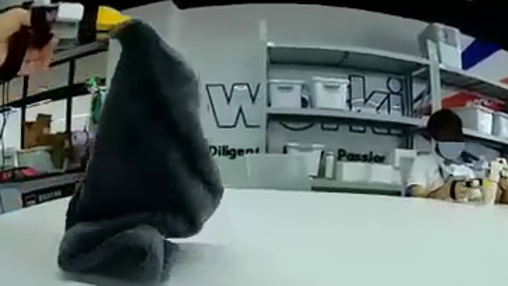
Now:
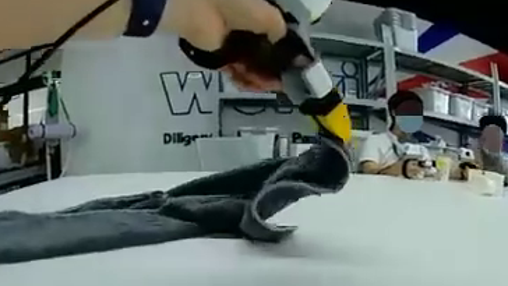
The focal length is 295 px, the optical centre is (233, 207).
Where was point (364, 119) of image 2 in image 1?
[407, 137]
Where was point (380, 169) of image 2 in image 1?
[429, 192]
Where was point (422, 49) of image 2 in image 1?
[465, 66]
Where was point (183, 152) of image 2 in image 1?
[229, 166]
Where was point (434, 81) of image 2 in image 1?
[477, 99]
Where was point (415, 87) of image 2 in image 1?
[457, 105]
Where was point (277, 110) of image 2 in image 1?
[323, 127]
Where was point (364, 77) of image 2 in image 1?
[409, 94]
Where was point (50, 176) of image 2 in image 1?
hidden
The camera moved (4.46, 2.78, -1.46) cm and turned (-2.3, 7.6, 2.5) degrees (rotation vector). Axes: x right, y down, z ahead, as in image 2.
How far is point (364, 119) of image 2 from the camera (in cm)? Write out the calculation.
Same point in image 1: (407, 137)
Lens distortion: too large to triangulate
Estimated depth: about 277.4 cm
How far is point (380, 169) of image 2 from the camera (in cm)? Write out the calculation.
Same point in image 1: (429, 192)
Lens distortion: too large to triangulate
Estimated depth: about 134.6 cm
